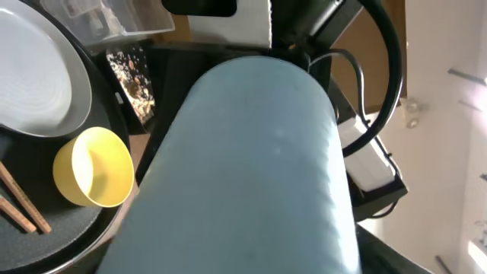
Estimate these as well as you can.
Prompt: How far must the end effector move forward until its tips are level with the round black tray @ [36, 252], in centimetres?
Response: Still 12.5 cm.

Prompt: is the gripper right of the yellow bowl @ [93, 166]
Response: Yes.

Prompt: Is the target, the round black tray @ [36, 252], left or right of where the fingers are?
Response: For the round black tray @ [36, 252], it's left.

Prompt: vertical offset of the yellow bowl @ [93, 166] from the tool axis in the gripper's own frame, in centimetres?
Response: The gripper should go 14.4 cm down.

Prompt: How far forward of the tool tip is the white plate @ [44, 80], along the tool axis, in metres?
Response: Estimated 0.281 m.

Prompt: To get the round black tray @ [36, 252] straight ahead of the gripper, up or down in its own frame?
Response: Shift down.

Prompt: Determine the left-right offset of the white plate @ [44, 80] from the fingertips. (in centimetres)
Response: Probably 28.7 cm left.

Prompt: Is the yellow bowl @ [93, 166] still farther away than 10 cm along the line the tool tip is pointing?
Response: Yes.

